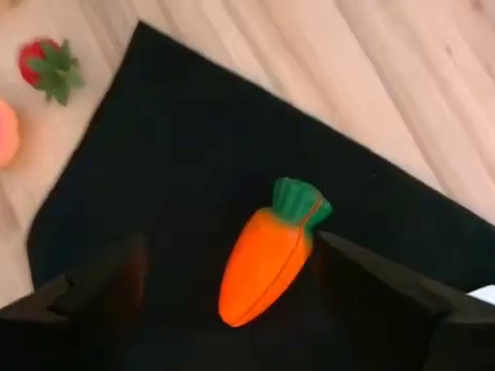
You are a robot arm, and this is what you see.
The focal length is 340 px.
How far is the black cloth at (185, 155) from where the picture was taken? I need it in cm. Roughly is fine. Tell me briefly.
The black cloth at (185, 155) lies at roughly 22 centimeters from the camera.
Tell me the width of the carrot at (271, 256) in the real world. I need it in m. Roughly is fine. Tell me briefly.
To fit around the carrot at (271, 256), the fingers should spread 0.04 meters.
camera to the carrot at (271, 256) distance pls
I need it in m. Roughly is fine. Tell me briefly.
Seen from the camera, the carrot at (271, 256) lies at a depth of 0.18 meters.
